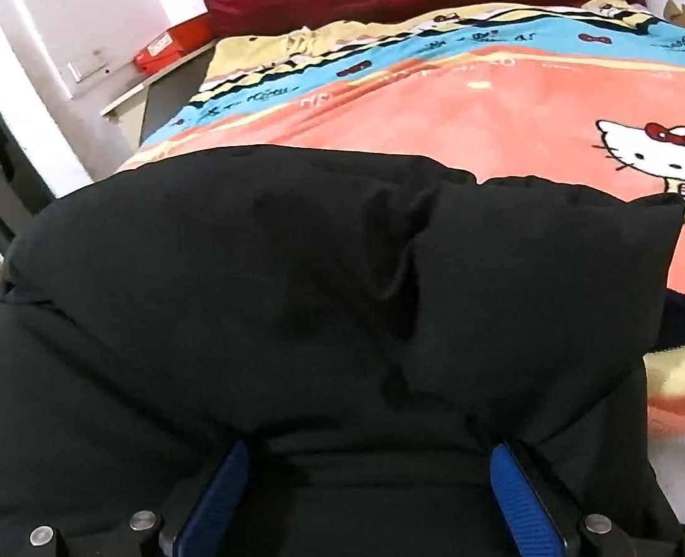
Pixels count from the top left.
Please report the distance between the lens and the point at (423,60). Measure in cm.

Depth: 62.2 centimetres.

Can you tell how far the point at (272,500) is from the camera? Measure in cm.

Close to 10.0 centimetres.

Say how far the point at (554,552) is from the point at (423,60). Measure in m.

Looks like 0.740 metres.

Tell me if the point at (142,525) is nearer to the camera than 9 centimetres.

yep

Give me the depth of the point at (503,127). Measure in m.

The point at (503,127) sits about 0.361 metres away.

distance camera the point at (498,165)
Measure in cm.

Looks like 30.9 centimetres.

